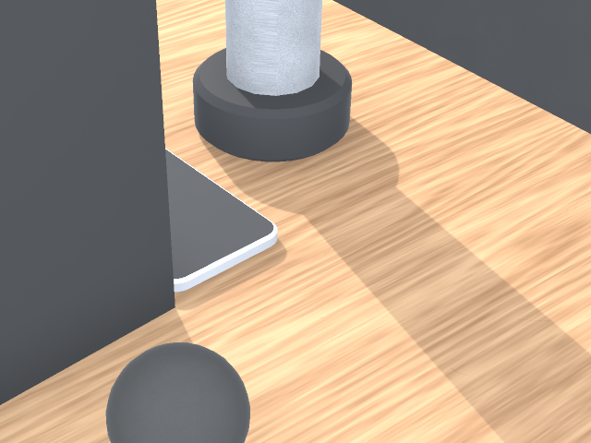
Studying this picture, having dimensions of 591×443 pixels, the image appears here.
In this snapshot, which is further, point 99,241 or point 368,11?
point 368,11

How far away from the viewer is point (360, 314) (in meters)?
0.479

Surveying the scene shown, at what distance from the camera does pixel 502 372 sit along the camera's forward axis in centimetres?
45.0

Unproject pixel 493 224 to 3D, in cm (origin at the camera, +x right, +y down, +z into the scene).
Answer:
(10.6, 0.2, 54.0)

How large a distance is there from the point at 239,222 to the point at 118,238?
0.102 meters

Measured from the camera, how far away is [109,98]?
394 mm

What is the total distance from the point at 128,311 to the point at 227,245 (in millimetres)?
70

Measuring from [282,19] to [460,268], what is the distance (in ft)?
0.548

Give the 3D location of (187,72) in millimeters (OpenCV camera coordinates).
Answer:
(-72, -100, 673)

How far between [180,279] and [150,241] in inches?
1.70

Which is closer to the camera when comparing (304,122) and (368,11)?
(304,122)

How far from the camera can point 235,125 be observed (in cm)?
57.2

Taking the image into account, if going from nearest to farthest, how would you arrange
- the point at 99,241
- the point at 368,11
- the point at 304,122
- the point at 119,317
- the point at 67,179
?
the point at 67,179, the point at 99,241, the point at 119,317, the point at 304,122, the point at 368,11

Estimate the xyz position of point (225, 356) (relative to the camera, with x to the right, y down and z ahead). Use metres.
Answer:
(-0.031, 0.061, 0.454)

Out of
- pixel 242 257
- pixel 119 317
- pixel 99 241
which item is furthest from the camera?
pixel 242 257

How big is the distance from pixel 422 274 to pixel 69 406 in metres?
0.184

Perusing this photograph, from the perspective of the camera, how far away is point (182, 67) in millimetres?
678

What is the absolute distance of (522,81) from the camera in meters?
0.764

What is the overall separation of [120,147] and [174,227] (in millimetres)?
114

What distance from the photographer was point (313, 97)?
578 millimetres

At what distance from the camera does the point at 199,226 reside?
51.9cm

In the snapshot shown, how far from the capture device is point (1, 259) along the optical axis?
0.392 meters
